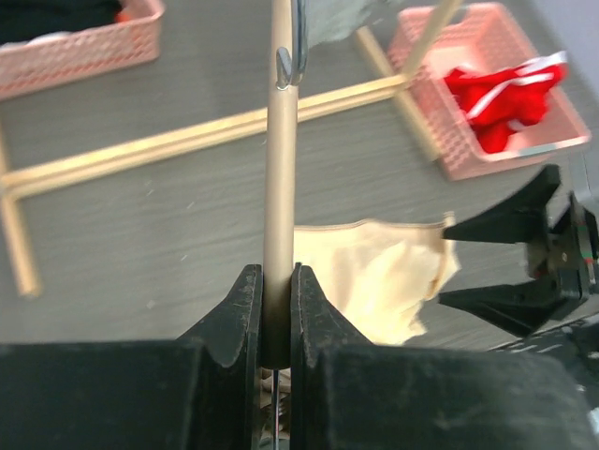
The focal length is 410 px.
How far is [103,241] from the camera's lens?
48.9 cm

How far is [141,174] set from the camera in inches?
21.09

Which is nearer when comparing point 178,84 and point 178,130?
point 178,130

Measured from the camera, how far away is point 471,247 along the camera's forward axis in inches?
23.85

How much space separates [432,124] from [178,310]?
472 millimetres

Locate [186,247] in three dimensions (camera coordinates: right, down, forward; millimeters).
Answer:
(-144, 29, 510)

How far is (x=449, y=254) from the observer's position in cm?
55.8

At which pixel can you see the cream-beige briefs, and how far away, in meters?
(370, 272), 0.510 meters

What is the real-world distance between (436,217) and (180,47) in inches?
19.03

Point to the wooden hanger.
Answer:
(281, 187)

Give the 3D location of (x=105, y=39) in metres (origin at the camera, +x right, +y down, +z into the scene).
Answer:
(-0.266, -0.253, 0.538)

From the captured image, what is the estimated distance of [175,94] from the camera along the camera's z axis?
1.975 feet

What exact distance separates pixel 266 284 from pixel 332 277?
40.5 centimetres

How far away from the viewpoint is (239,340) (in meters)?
0.079

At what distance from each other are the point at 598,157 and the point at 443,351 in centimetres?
30.6

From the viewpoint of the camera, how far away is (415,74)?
641 millimetres

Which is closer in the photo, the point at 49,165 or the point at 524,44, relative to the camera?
the point at 49,165

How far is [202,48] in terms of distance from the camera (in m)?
0.650
